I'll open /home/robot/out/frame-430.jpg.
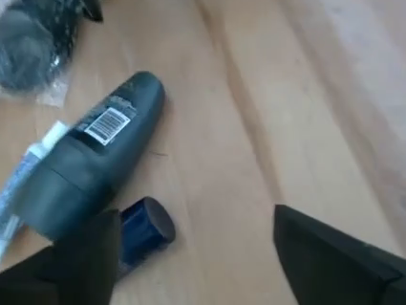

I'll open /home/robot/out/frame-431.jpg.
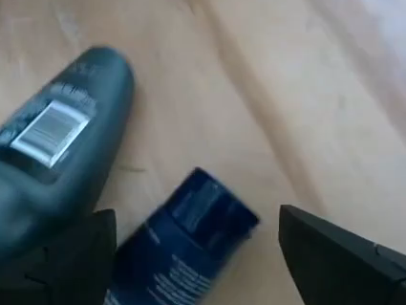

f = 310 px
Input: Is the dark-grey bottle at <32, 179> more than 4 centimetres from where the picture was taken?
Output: Yes
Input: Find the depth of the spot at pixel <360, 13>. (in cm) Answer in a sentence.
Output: From the look of it, the spot at pixel <360, 13> is 14.9 centimetres from the camera.
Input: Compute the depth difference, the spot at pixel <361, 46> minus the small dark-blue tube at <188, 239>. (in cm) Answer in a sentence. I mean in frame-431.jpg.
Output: Measured from the camera, the spot at pixel <361, 46> sits behind the small dark-blue tube at <188, 239> by 5.0 centimetres.
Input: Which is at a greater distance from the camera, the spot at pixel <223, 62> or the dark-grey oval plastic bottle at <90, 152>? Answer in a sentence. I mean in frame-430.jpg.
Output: Of the spot at pixel <223, 62> and the dark-grey oval plastic bottle at <90, 152>, the one farther from the camera is the spot at pixel <223, 62>.
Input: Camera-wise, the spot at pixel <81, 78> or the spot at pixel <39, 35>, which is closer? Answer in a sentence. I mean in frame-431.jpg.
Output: Of the spot at pixel <81, 78> and the spot at pixel <39, 35>, the one in front from the camera's view is the spot at pixel <81, 78>.
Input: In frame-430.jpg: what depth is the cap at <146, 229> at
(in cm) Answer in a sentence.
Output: The cap at <146, 229> is at a depth of 15.3 centimetres.
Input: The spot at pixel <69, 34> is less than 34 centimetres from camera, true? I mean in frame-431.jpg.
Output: Yes
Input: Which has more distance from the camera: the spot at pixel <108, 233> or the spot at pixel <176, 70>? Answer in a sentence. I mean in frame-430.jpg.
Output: For the spot at pixel <176, 70> versus the spot at pixel <108, 233>, the deeper object is the spot at pixel <176, 70>.
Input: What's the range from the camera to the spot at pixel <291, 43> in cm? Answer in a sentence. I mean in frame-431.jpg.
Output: The spot at pixel <291, 43> appears at a camera distance of 14.4 centimetres.
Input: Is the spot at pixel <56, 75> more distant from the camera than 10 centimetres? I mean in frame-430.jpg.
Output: Yes
